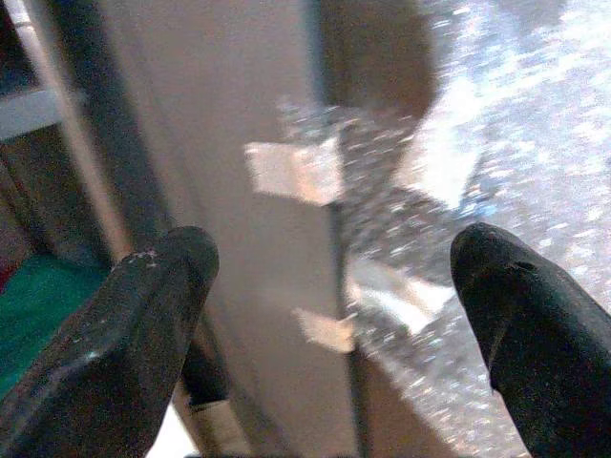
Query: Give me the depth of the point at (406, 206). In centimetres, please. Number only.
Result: 19
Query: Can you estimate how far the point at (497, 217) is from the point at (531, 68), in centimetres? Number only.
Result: 7
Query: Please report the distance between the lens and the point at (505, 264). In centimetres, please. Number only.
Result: 8
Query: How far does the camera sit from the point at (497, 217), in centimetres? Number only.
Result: 18
